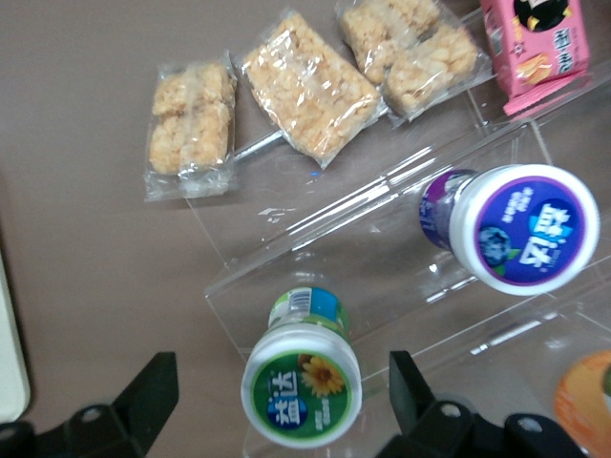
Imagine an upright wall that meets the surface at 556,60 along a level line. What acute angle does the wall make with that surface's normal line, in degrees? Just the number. 10
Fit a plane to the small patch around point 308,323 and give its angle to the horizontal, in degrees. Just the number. 84
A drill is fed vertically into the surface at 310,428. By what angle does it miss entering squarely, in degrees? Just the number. 2
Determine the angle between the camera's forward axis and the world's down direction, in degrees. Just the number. 8
